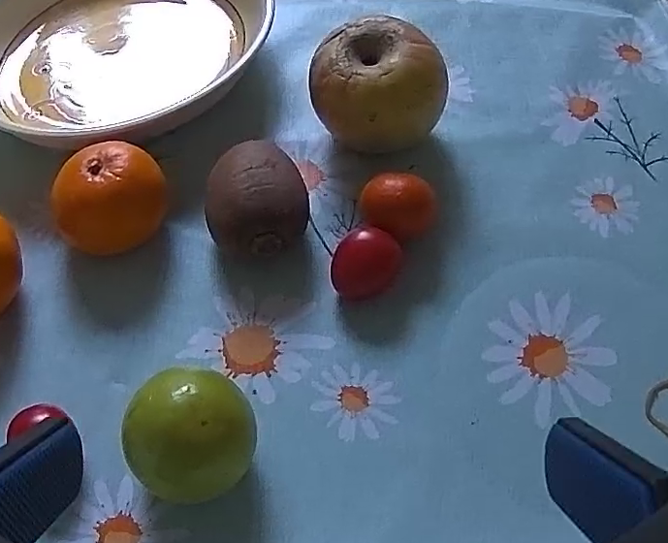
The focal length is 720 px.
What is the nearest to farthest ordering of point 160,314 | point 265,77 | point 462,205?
point 160,314 → point 462,205 → point 265,77

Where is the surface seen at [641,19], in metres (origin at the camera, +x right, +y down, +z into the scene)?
(0.220, -0.177, 0.459)

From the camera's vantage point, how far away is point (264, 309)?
0.336 meters

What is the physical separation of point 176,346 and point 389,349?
0.317ft

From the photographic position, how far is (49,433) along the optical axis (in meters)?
0.116

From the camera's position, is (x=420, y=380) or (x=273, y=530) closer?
(x=273, y=530)

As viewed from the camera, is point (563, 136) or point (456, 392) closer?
point (456, 392)

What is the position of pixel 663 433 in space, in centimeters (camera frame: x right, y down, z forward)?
(15.0, 7.4, 29.9)

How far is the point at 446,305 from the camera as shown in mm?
337

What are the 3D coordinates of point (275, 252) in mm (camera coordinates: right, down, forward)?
(-28, -9, 352)

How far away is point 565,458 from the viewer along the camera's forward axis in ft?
0.409

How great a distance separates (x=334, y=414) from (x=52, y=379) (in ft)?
0.428

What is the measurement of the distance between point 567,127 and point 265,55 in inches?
7.43

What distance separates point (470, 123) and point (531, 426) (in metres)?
0.180

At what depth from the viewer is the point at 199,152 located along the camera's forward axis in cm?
38.9

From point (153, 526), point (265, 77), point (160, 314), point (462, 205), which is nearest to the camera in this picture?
point (153, 526)

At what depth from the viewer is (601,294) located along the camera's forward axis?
1.115ft

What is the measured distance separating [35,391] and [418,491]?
177 millimetres

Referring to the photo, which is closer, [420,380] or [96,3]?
[420,380]

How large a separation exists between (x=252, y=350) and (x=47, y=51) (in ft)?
0.838

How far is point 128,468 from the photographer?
290mm

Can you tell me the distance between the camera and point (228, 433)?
26.1cm

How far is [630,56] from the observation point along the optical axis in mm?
440
